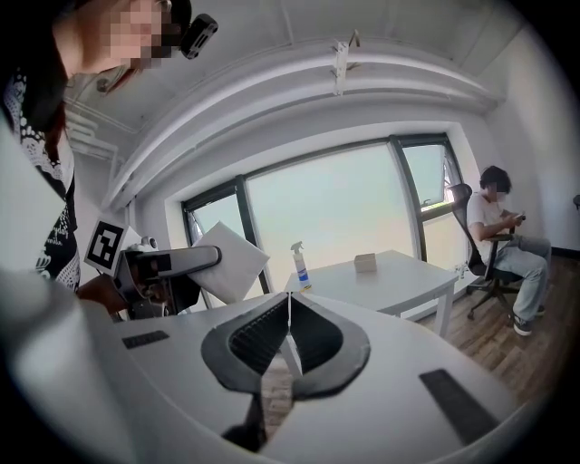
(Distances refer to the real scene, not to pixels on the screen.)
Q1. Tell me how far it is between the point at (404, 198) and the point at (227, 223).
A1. Roughly 1932 millimetres.

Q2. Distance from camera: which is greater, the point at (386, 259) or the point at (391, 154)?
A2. The farther one is the point at (391, 154).

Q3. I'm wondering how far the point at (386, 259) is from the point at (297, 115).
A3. Around 1284 millimetres, point to point.

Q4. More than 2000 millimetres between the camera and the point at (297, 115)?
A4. no

